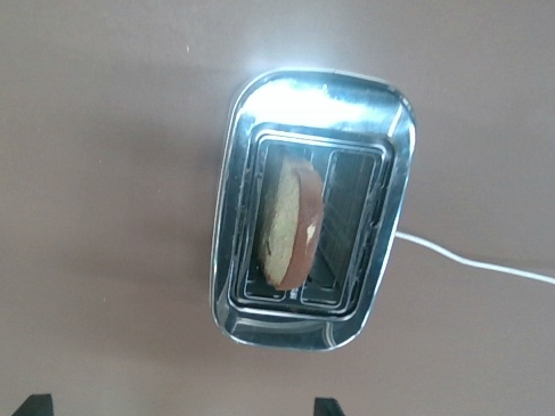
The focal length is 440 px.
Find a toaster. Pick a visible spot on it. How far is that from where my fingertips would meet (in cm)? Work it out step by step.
Where the fingertips would meet: at (188, 407), depth ≈ 16.4 cm
Toaster: at (311, 97), depth ≈ 33.9 cm
Forward = object depth − fingertip depth = 33.9 − 16.4 = 17.5 cm
Right of the fingertips ≈ 8.4 cm
Down from the fingertips ≈ -17.5 cm
Straight-line distance = √(forward² + right² + down²) = √(17.5² + 8.4² + (-17.5)²) = 26.1 cm
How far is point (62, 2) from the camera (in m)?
0.482
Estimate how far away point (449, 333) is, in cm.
61.6
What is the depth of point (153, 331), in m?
0.624
